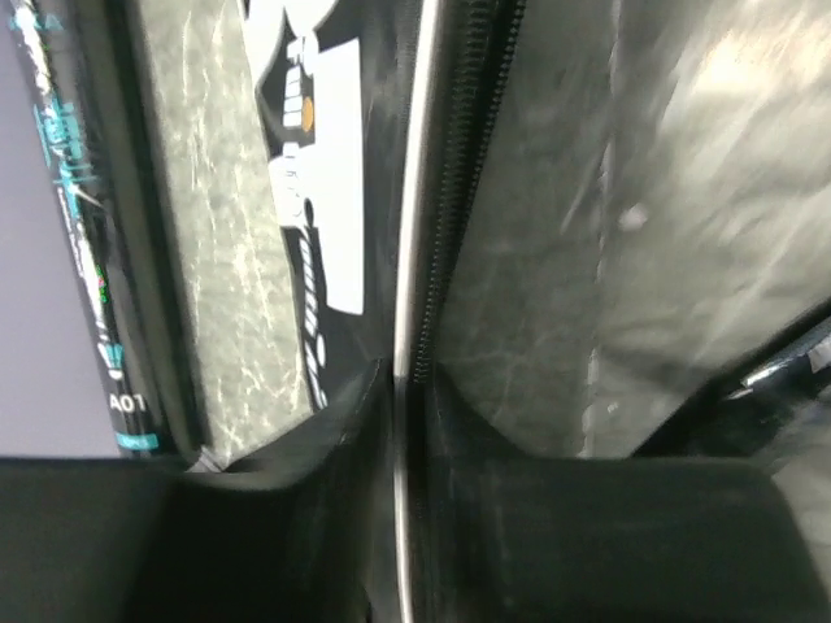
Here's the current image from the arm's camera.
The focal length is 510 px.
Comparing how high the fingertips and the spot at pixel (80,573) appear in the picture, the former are higher.
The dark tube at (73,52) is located 33 cm from the end effector's fingertips.
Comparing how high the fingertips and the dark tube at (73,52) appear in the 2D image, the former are lower.
